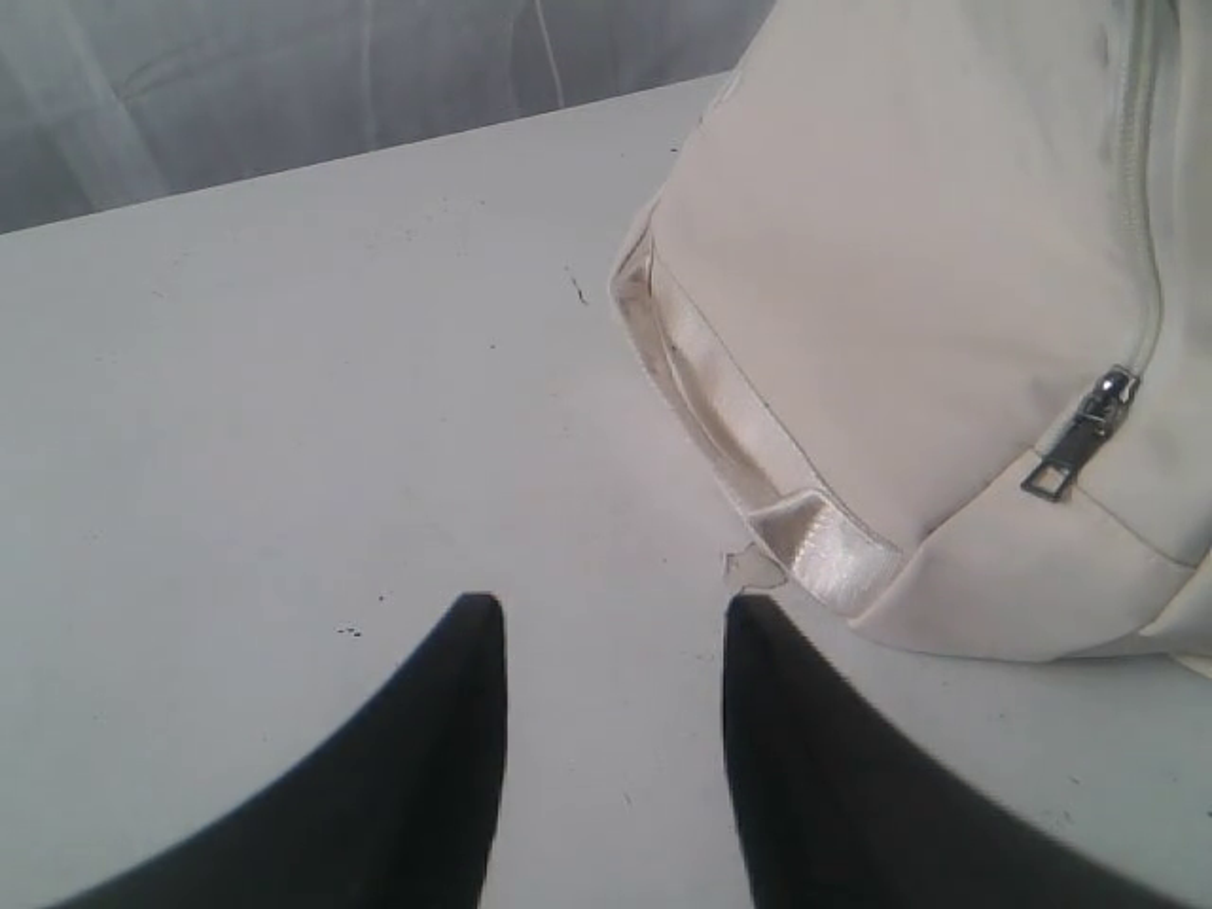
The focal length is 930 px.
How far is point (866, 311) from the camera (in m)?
0.30
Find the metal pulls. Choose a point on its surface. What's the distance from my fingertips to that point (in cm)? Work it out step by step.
Where the fingertips would meet: at (615, 660), depth ≈ 12.0 cm
Metal pulls: at (1084, 432), depth ≈ 24.6 cm
Ahead = object depth - fingertip depth = 24.6 - 12.0 = 12.6 cm
Right of the fingertips ≈ 12.4 cm
Down from the fingertips ≈ -2.7 cm
Total distance = sqrt(ahead^2 + right^2 + down^2) = sqrt(12.6^2 + 12.4^2 + (-2.7)^2) = 17.9 cm
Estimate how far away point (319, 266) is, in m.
0.55
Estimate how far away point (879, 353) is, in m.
0.29
